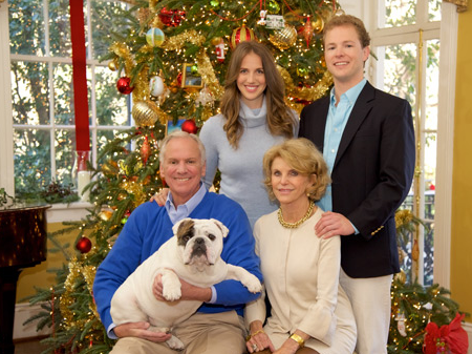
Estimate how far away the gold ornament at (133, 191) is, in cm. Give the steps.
Edges: (124, 180), (140, 204)
True size ~ 15.5 cm
Apparent size = sqrt((140 - 124)**2 + (204 - 180)**2) = 29 px
Focal length ~ 680 px
Distance from the camera = focal length * true size / apparent size = 680 * 15.5 / 29 = 363.4 cm
